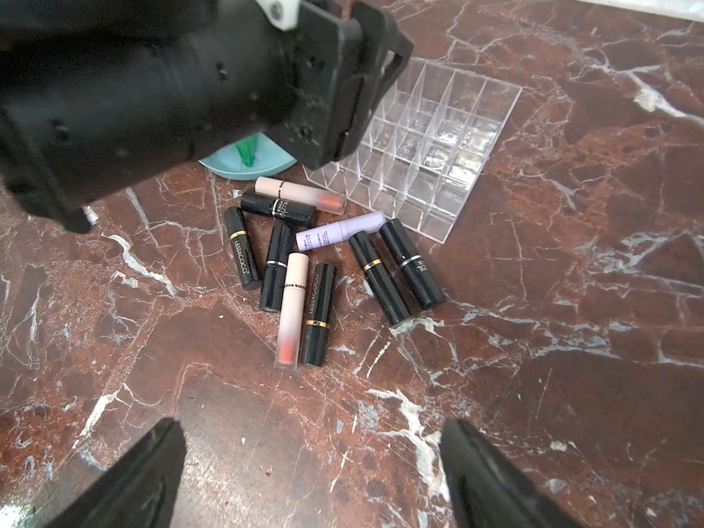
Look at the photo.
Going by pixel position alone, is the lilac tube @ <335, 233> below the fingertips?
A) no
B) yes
A
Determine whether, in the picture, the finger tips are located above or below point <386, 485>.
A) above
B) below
A
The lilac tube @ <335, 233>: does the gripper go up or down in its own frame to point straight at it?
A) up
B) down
B
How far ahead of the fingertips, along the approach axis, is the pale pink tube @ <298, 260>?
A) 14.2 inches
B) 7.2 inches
B
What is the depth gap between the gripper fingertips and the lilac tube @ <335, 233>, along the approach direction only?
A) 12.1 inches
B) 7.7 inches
B
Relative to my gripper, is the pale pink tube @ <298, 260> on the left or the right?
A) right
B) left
B
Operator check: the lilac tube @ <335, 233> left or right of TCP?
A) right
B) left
A
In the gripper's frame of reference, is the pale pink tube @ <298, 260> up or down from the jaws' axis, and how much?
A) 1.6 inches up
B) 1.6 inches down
B
